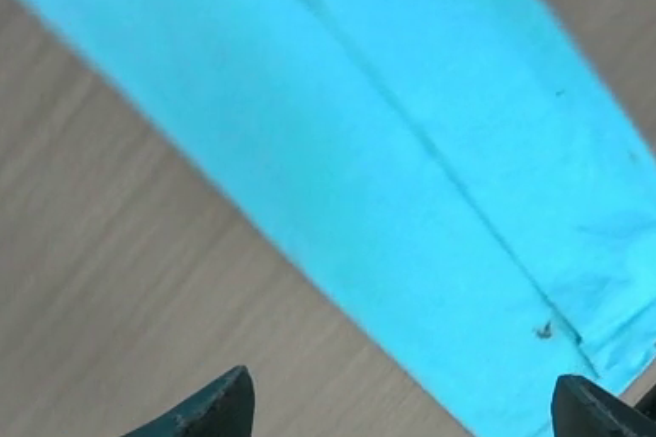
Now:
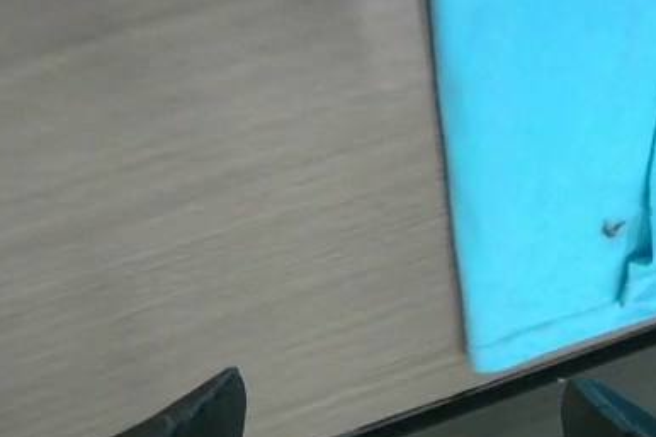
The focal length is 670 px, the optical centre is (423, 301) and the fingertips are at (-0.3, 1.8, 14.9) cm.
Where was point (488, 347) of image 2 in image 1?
out of view
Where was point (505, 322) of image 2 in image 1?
[514, 434]
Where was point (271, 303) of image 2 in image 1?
out of view
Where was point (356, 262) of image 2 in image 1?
out of view
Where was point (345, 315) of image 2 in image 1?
out of view
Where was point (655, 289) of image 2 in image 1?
[617, 353]
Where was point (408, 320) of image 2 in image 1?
out of view
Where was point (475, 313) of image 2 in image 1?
out of view
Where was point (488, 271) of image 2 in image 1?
[470, 406]
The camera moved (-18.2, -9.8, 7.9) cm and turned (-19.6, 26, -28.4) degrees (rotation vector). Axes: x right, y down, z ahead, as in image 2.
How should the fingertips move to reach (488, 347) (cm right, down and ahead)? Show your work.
Match in image 1: out of view, so can't triangulate
Estimated depth ≈ 33.7 cm
Right of the camera = (x - centre x) × depth / focal length = (488 - 423) × 33.7 / 670 = 3.3 cm
Down from the camera = (y - centre y) × depth / focal length = (347 - 301) × 33.7 / 670 = 2.3 cm
From the fingertips = (right, down, depth) - fingertips = (3.3, 2.3, 33.7) - (-0.3, 1.8, 14.9) = (3.6, 0.5, 18.8) cm
Between the fingers? no
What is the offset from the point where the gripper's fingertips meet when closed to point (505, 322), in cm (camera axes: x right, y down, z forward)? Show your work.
Match in image 1: (514, 434)
Lens distortion: small
Without the rotation = (514, 434) rotated by (19.6, -26, 28.4) degrees = (192, 159)
Shift in x = 192 - 505 = -313 px
Pixels from centre = 192 - 423 = -231 px
Depth = (focal length × move right - pixels from centre × move ahead) / shift = (670 × (-18.2) - (-231) × 7.9) / (-313) = (-12194 - (-1824.9)) / (-313) = -10369.1 / (-313) = 33.1 cm
Right of the camera = (x - centre x) × depth / focal length = (505 - 423) × 33.1 / 670 = 4.1 cm
Down from the camera = (y - centre y) × depth / focal length = (322 - 301) × 33.1 / 670 = 1.0 cm
From the fingertips = (right, down, depth) - fingertips = (4.1, 1.0, 33.1) - (-0.3, 1.8, 14.9) = (4.4, -0.8, 18.2) cm
Between the fingers? no
